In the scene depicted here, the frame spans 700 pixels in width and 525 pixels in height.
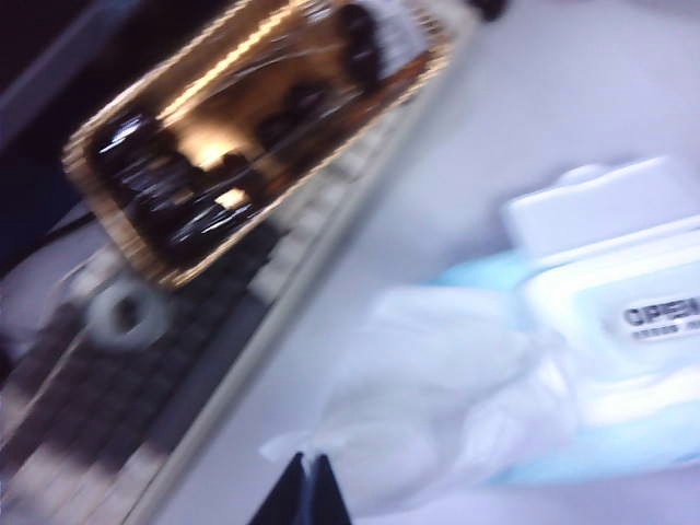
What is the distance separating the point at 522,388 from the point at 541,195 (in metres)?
0.118

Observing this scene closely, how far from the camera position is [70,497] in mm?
314

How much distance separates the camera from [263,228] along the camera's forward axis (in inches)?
12.70

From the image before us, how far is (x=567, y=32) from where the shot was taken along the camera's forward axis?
0.351m

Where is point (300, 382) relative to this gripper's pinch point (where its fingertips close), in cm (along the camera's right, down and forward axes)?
(-3.0, 4.1, 23.4)

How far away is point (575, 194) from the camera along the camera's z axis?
277mm

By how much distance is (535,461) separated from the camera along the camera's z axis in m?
0.235

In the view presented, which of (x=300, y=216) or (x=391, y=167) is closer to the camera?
(x=300, y=216)

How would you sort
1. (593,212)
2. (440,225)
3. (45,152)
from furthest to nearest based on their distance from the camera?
(45,152) → (440,225) → (593,212)

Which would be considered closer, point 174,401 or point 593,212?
point 593,212

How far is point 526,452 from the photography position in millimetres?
228

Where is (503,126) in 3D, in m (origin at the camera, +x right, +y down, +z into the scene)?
(0.099, -0.095, 0.343)

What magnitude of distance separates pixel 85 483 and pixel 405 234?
26.0 cm

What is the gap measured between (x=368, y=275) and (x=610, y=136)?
18.0 cm

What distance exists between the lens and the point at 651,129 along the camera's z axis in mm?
313

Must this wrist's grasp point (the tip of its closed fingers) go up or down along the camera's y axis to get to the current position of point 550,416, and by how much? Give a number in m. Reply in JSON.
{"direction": "down", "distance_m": 0.031}

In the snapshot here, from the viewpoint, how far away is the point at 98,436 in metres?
0.318

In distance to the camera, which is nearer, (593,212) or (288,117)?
(593,212)

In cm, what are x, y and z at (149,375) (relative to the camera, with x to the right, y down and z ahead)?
(-13.4, 7.2, 31.9)

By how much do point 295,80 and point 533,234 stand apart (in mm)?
175

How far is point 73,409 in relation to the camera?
32.5 centimetres

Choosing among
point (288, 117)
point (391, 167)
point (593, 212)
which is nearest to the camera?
point (593, 212)

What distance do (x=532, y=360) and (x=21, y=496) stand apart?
1.092ft

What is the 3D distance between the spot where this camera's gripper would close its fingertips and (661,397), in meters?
0.191

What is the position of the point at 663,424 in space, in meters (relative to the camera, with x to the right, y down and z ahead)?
(0.133, 0.071, 0.219)

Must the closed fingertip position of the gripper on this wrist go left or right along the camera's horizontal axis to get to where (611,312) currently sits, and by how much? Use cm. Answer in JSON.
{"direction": "right", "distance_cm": 12.7}

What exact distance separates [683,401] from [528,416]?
0.066m
